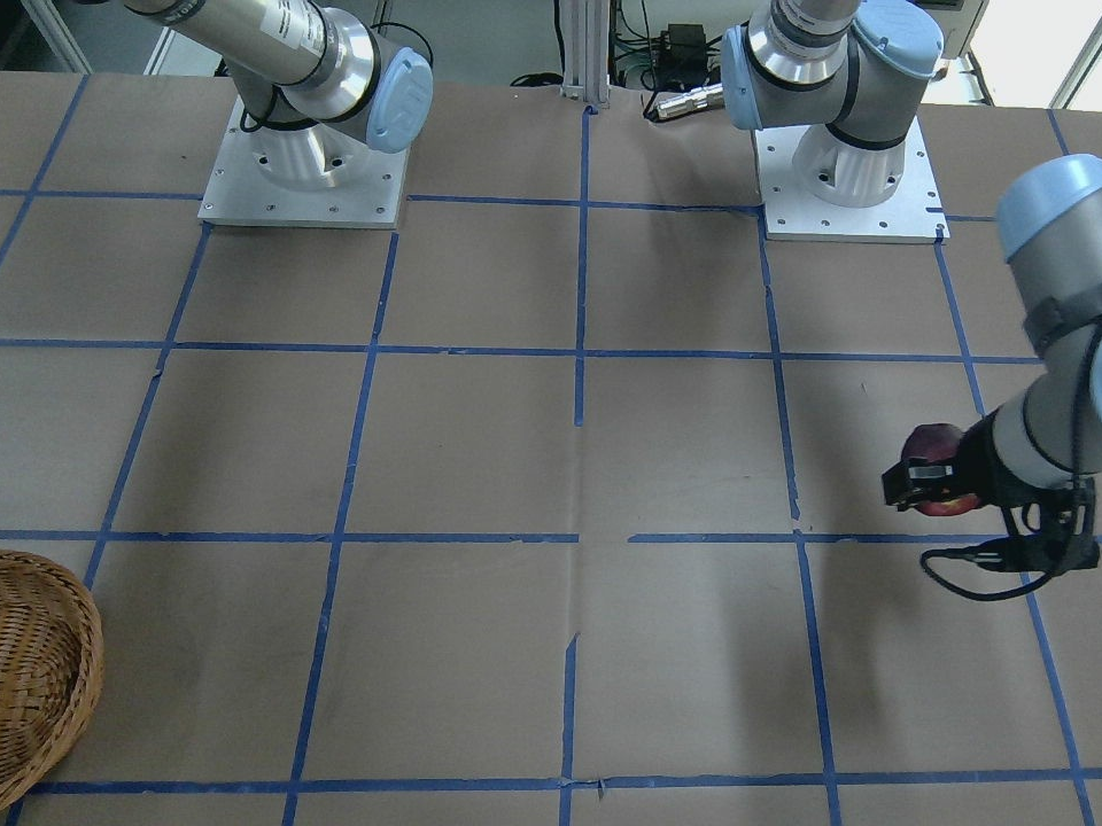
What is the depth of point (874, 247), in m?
1.078
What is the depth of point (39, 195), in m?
1.052
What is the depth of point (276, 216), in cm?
104.3
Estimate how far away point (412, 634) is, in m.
0.796
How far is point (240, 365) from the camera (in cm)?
94.1
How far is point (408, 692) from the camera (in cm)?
76.8
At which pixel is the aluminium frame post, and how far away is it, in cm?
(586, 22), 108.5 cm
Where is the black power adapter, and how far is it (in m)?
(683, 46), 2.223 m
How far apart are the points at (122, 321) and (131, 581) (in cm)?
33.7
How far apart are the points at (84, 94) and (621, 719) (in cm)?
115.4
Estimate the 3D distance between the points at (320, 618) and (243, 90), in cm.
63.1
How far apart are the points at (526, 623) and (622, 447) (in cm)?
22.2
